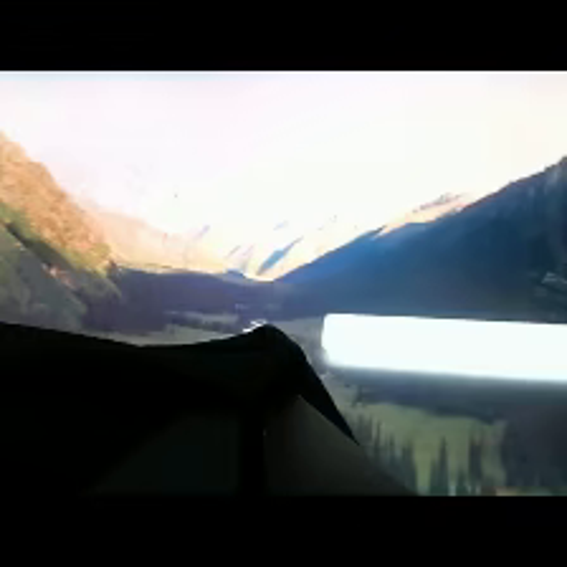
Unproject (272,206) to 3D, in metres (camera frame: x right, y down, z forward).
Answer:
(0.032, -0.133, 0.720)

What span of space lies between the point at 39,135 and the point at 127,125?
112 millimetres

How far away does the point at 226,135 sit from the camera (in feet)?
2.363

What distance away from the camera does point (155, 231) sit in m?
0.731

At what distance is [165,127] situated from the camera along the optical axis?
0.716 metres

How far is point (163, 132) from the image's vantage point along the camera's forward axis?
0.717m

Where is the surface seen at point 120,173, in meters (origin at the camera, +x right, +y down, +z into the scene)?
(-0.157, -0.174, 0.722)

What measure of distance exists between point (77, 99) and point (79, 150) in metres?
0.065

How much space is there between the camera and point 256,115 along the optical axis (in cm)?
71.9

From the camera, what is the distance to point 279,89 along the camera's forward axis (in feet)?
2.345

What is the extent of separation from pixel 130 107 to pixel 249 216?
0.199 metres

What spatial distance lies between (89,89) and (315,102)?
0.281 meters

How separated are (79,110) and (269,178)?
0.251m

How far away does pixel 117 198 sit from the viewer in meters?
0.727

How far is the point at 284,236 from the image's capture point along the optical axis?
71.4 cm

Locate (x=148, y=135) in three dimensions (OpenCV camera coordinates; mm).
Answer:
(-121, -220, 717)

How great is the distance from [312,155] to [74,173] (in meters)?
0.295

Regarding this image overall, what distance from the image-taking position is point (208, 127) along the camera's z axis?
0.719 meters
